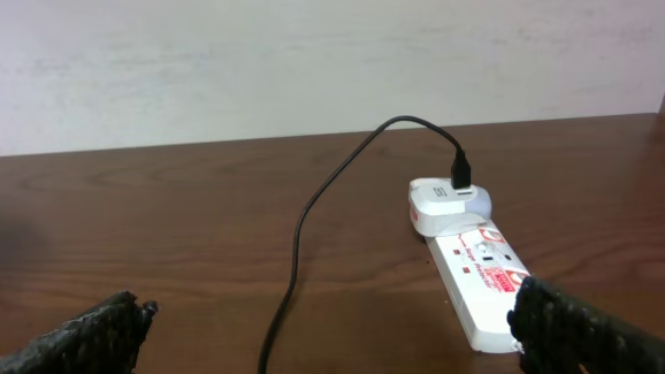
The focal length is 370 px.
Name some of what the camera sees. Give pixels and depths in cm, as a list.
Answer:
- socket (475, 280): 30.2 cm
- pale wall (296, 48): 55.8 cm

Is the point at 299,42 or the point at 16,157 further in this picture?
the point at 16,157

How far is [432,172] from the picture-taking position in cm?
50.2

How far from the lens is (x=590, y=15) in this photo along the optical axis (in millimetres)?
551

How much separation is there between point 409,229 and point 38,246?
1.350 feet

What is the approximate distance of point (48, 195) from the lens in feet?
1.647

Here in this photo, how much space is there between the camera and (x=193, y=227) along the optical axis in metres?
0.422

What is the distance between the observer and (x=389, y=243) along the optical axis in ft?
1.253

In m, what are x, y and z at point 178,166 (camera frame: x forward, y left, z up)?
(0.554, 0.233, 0.031)

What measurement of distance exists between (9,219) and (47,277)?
164 millimetres

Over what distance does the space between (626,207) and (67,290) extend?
1.915 feet

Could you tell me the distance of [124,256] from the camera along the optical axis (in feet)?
1.258

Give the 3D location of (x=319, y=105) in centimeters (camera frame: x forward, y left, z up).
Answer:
(60.4, 2.2, 13.2)

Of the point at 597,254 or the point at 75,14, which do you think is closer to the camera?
the point at 597,254

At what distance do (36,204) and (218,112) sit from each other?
28.4 cm

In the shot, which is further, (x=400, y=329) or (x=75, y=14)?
(x=75, y=14)

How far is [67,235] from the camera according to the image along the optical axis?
41.8cm

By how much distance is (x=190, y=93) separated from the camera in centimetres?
58.3
